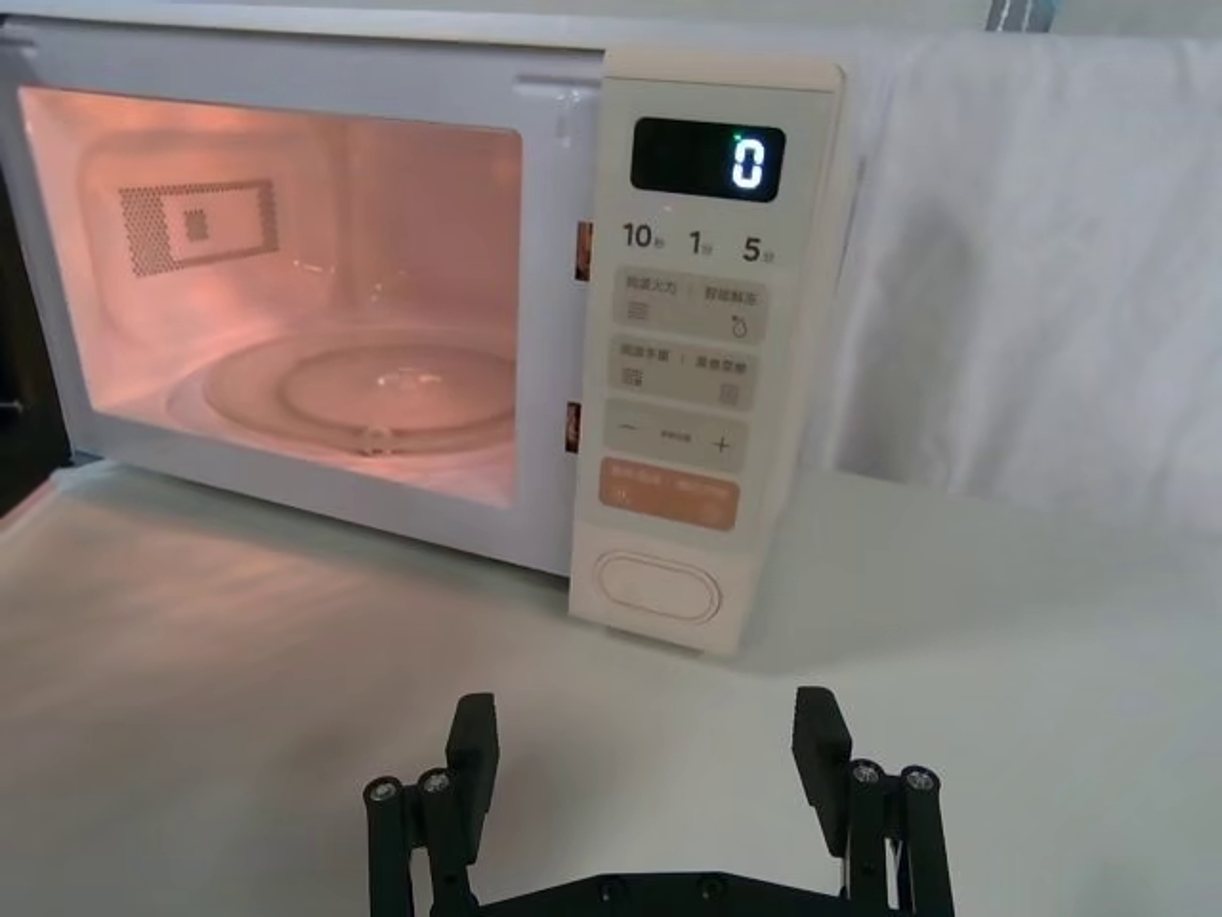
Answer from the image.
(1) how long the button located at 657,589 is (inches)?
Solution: About 2.3 in.
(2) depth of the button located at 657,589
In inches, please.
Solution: About 13.1 in.
